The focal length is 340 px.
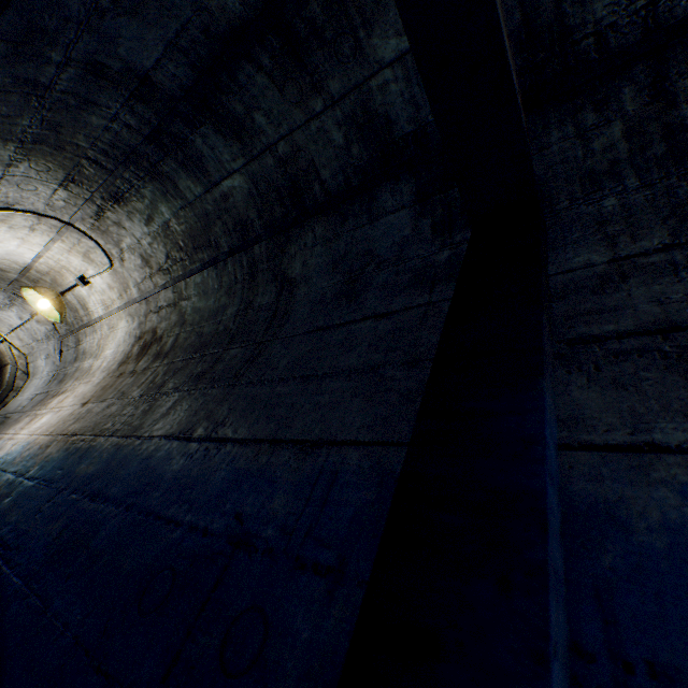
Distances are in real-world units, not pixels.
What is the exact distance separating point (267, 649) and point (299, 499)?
321mm

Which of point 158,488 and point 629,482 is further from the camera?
point 158,488

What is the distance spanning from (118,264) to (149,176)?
134 centimetres

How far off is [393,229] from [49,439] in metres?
3.02

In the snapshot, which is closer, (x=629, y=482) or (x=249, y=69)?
(x=629, y=482)

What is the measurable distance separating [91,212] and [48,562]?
2.75m

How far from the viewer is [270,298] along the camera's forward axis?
2.27m

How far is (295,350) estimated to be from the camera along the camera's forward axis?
67.2 inches

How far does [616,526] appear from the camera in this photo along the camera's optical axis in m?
0.56

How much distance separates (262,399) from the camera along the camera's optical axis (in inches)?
58.9

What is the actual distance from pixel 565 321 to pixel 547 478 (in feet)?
2.45

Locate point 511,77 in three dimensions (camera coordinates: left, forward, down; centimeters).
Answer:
(-38, 79, -61)

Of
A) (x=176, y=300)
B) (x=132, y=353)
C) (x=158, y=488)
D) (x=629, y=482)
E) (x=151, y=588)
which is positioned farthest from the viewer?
(x=132, y=353)

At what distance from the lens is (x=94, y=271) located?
12.2 feet

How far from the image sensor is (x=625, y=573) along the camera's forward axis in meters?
0.52

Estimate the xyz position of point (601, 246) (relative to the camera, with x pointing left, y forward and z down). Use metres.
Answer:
(-0.83, 1.11, -0.31)

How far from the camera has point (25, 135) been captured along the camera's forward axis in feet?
6.80

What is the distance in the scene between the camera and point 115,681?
791mm

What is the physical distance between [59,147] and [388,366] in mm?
2641

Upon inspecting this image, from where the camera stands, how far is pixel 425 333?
4.16 feet

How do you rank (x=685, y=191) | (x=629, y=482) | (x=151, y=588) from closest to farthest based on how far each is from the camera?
(x=629, y=482) → (x=151, y=588) → (x=685, y=191)

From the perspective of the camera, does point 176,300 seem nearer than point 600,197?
No

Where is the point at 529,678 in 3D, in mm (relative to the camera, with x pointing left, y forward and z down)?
(-145, 268, 261)
